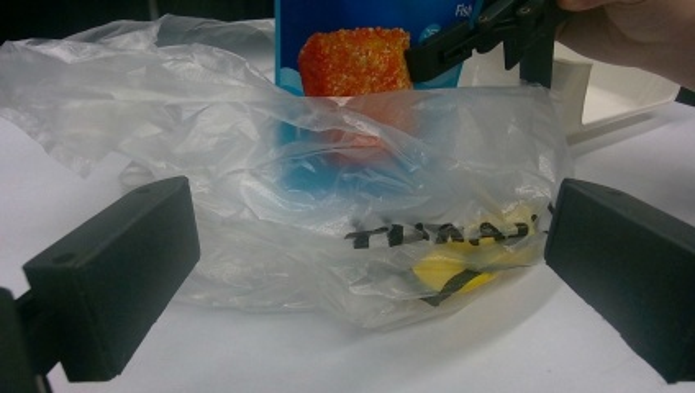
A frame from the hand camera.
**Question:** How far away does the bag at pixel (394, 246) sit from the point where this was shot? Answer in a sentence.
**Answer:** The distance between the lens and the bag at pixel (394, 246) is 0.155 meters.

**Question:** Who's farther from the camera here, the surface at (5, 149) or the surface at (605, 280)? Answer in a sentence.
**Answer:** Measured from the camera, the farther of the surface at (5, 149) and the surface at (605, 280) is the surface at (5, 149).

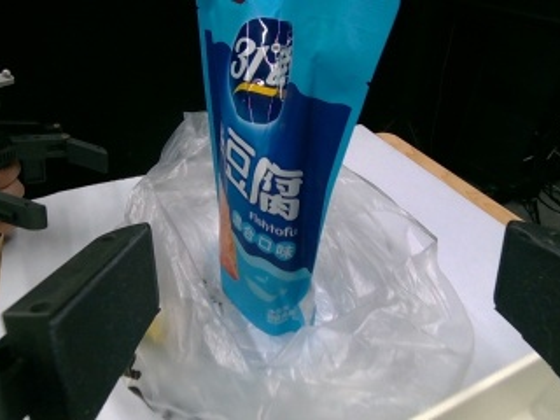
**Question:** How far away does the bag at pixel (377, 307) sit from the point where this was shot? Answer in a sentence.
**Answer:** The distance between the lens and the bag at pixel (377, 307) is 0.260 meters.

**Question:** Who's farther from the camera here, the pouch at pixel (286, 165) or the surface at (104, 224)? Answer in a sentence.
**Answer:** Measured from the camera, the farther of the pouch at pixel (286, 165) and the surface at (104, 224) is the surface at (104, 224).

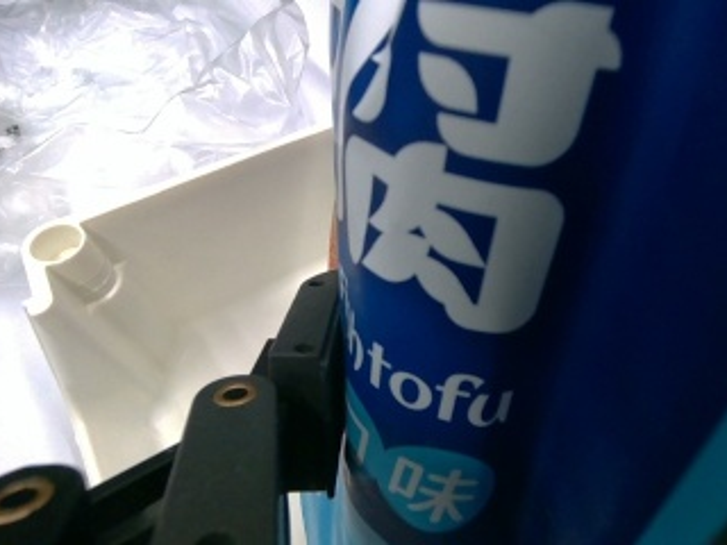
**Question:** How far away does the pouch at pixel (550, 262) sit from the point where this was shot? Answer in a sentence.
**Answer:** The distance between the lens and the pouch at pixel (550, 262) is 0.050 meters.

**Question:** Who's farther from the camera here, the tray at pixel (178, 273) or the surface at (398, 107)? Answer in a sentence.
**Answer:** Measured from the camera, the farther of the tray at pixel (178, 273) and the surface at (398, 107) is the tray at pixel (178, 273).

